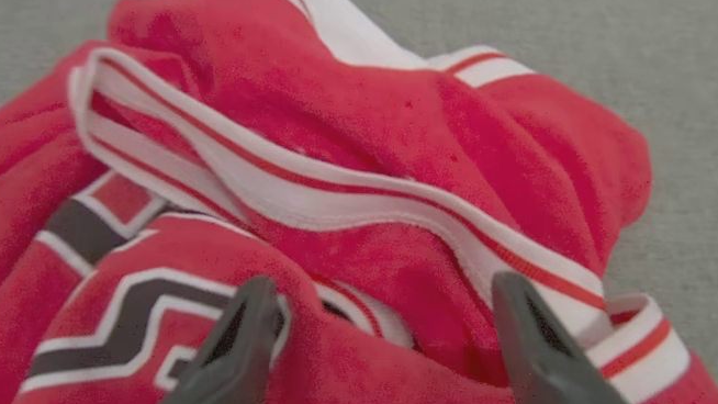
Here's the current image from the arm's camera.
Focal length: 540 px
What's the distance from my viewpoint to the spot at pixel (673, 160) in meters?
0.228 m
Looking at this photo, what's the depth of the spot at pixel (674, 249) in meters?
0.206 m
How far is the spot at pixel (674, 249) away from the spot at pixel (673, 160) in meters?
0.044 m
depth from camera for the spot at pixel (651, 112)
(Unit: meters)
0.239 m
